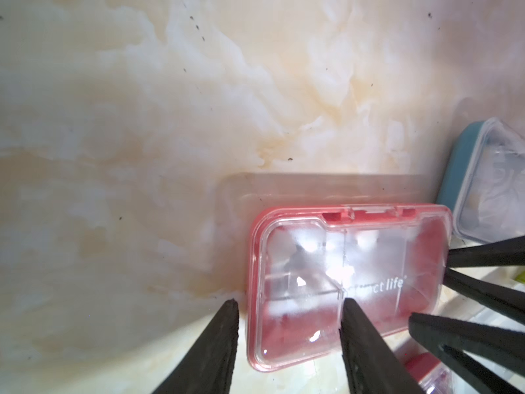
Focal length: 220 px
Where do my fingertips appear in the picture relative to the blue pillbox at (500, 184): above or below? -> below
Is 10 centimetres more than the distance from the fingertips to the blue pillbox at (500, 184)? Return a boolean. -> false
